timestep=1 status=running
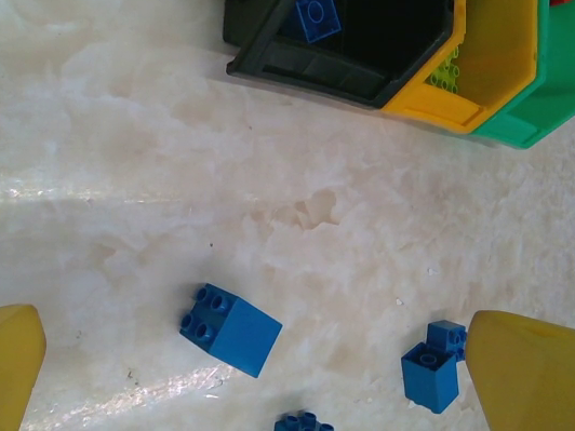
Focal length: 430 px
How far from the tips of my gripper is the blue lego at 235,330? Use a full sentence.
The separation between the fingertips and the blue lego at 235,330 measures 13.4 cm.
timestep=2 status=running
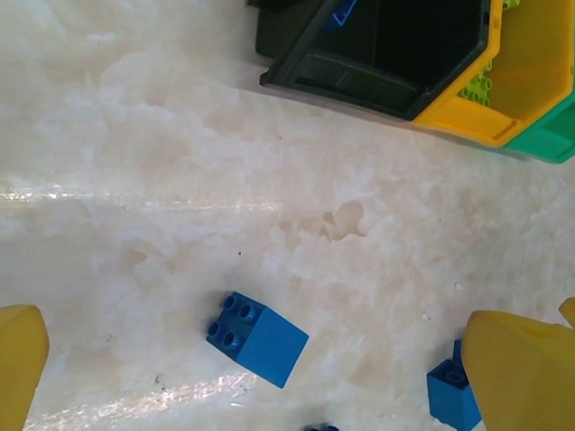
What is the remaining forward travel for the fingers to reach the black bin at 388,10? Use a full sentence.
Projected onto the approach axis, the distance from the fingertips to the black bin at 388,10 comes to 25.0 cm.
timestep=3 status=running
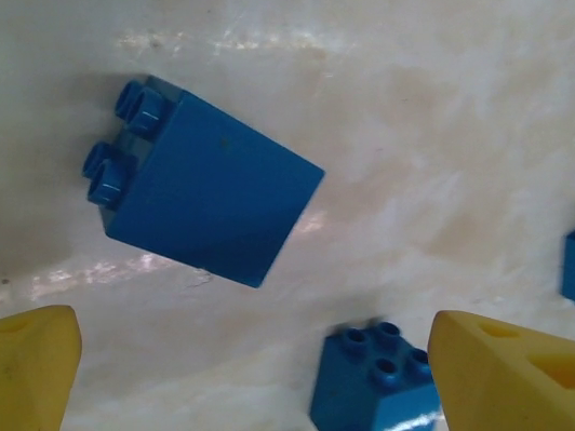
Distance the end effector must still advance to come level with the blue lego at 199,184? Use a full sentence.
Looking down the gripper's axis, the fingertips are behind the blue lego at 199,184 by 0.6 cm.
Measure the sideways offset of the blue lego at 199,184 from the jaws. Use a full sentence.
The lateral offset of the blue lego at 199,184 from the gripper fingertips is 1.1 cm left.
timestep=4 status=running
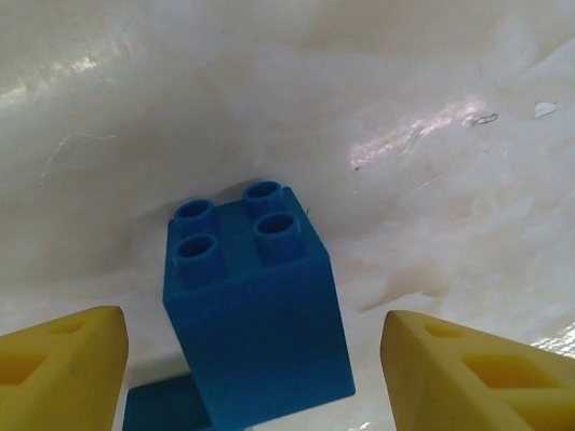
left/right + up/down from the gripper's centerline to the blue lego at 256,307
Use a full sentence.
In the plane perpendicular to the gripper's axis, the tool must move to align with the blue lego at 256,307 by 0.0 cm right and 1.6 cm up.
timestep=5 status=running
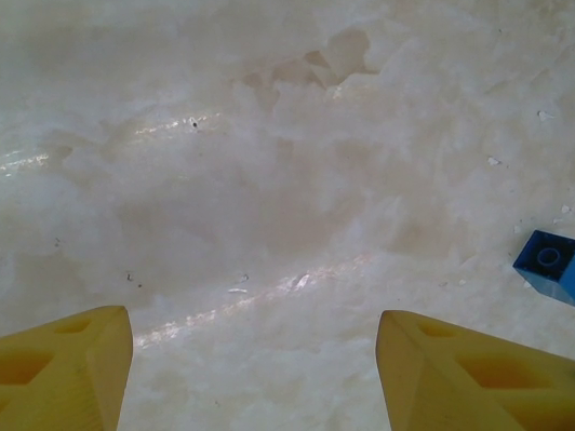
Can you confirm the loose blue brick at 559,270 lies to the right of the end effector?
Yes.
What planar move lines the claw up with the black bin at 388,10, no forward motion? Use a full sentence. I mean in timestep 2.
Before approaching the black bin at 388,10, the arm must first move 9.4 cm right and 4.6 cm up.
